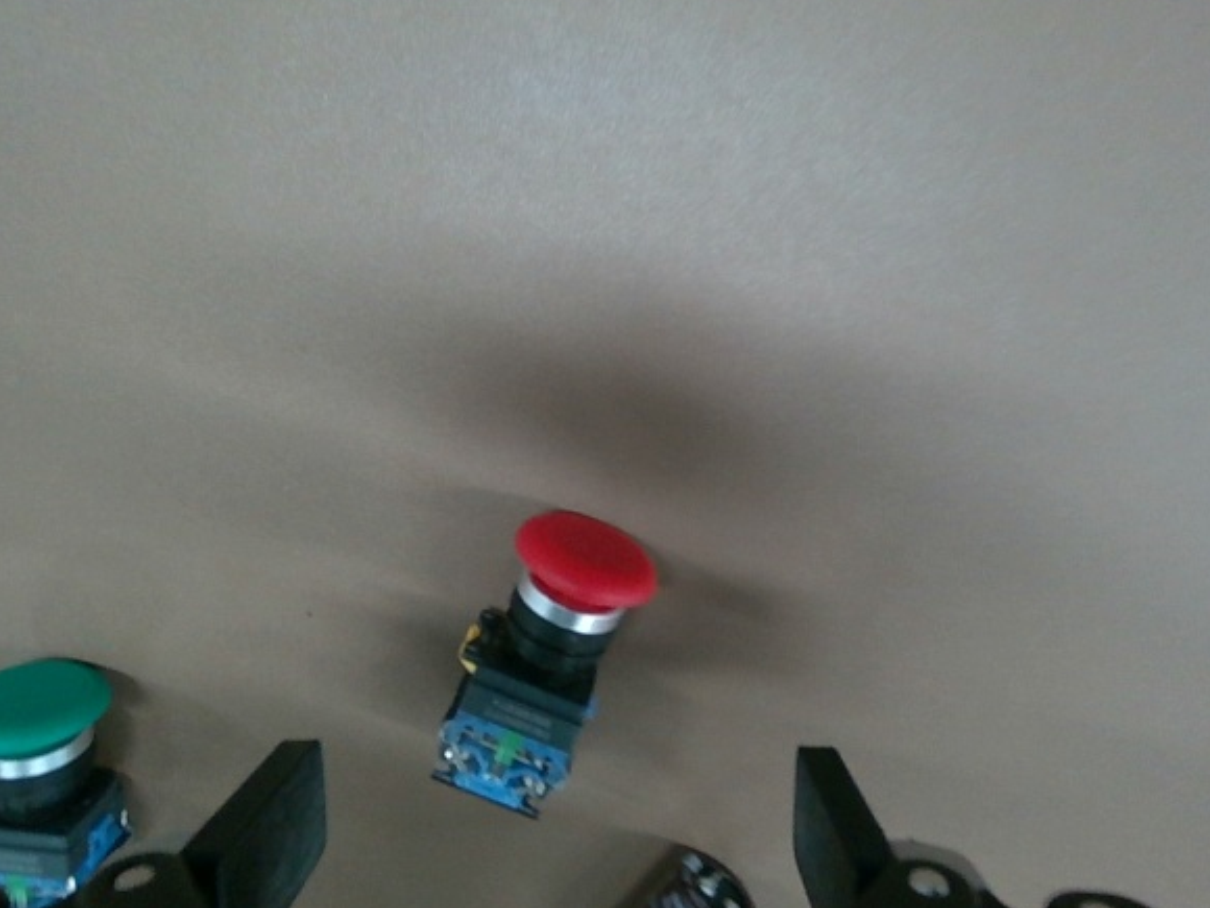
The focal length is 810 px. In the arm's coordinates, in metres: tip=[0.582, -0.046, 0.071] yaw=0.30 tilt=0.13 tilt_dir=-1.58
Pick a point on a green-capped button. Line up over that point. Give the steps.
Green-capped button: at (23, 710)
Where the gripper would land: (584, 657)
Error right in the picture: about -0.161 m
Error up in the picture: about -0.021 m
Picture right, in the arm's axes = (cos(yaw), sin(yaw)) = (cos(0.30), sin(0.30)) = (0.955, 0.296)
Picture up, in the arm's axes = (-sin(yaw), cos(yaw)) = (-0.296, 0.955)
Move = error right * picture right + error up * picture up = -0.161 * (0.955, 0.296) + (-0.021) * (-0.296, 0.955) = (-0.148, -0.068) m
Goal = tip + move = (0.582, -0.046) + (-0.148, -0.068) = (0.434, -0.114) m
Distance to move = sqrt((-0.148)^2 + (-0.068)^2) = 0.163 m
Lined up before the move (within 0.02 m)? 0.163 >= 0.02, so no
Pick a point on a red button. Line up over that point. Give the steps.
Red button: at (589, 564)
Where the gripper would land: (584, 657)
Error right in the picture: about 0.001 m
Error up in the picture: about 0.025 m
Picture right, in the arm's axes = (cos(yaw), sin(yaw)) = (cos(0.30), sin(0.30)) = (0.955, 0.296)
Picture up, in the arm's axes = (-sin(yaw), cos(yaw)) = (-0.296, 0.955)
Move = error right * picture right + error up * picture up = 0.001 * (0.955, 0.296) + 0.025 * (-0.296, 0.955) = (-0.006, 0.024) m
Goal = tip + move = (0.582, -0.046) + (-0.006, 0.024) = (0.576, -0.022) m
Distance to move = sqrt((-0.006)^2 + 0.024^2) = 0.025 m
Lined up before the move (within 0.02 m)? 0.025 >= 0.02, so no
